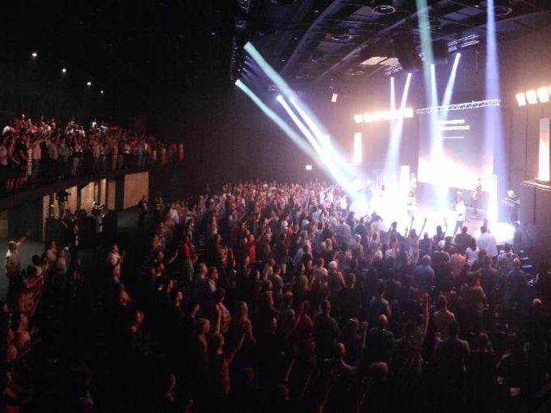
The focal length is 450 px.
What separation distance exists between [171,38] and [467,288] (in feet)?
33.8

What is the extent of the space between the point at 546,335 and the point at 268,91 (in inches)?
981

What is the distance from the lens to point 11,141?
978 cm

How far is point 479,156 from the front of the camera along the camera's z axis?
661 inches

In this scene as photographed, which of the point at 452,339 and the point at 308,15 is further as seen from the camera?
the point at 308,15

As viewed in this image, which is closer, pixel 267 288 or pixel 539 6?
pixel 267 288

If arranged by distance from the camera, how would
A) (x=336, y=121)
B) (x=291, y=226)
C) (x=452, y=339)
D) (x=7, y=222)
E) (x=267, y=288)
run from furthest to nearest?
(x=336, y=121), (x=7, y=222), (x=291, y=226), (x=267, y=288), (x=452, y=339)

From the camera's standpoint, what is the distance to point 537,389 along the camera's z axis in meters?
5.10

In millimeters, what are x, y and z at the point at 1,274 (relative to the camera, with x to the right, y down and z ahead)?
(-6988, 1736, 11984)

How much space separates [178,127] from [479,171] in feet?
62.0

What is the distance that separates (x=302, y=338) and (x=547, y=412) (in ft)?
9.61

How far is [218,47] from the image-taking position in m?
13.9

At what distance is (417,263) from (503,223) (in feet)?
29.0

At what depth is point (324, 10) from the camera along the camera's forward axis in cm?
1216

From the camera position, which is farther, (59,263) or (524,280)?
(59,263)

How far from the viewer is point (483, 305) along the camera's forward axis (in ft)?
20.5

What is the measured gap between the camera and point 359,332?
5.01m

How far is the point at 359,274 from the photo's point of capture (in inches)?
278

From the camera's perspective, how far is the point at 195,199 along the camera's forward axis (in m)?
27.1

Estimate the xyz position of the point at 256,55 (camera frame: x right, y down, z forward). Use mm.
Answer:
(-808, -6455, 19358)

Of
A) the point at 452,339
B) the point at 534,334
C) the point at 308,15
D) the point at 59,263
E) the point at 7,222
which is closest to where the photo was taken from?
the point at 452,339

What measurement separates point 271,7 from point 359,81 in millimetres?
13069

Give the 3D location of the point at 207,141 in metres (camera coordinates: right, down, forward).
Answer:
(-4.42, -4.26, 29.72)
